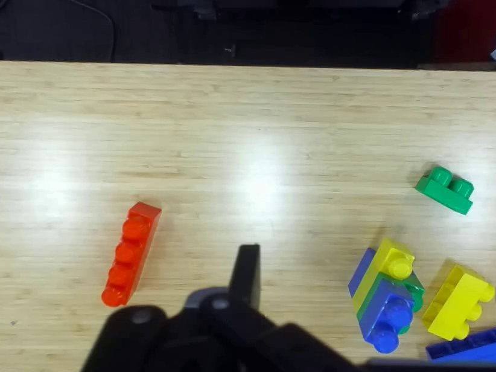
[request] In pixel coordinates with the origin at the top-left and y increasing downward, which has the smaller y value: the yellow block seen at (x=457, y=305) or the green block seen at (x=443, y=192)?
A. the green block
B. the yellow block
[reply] A. the green block
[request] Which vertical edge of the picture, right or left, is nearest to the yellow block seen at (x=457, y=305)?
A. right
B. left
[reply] A. right
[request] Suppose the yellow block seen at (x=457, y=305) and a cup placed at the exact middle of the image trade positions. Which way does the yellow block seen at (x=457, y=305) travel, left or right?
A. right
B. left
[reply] B. left
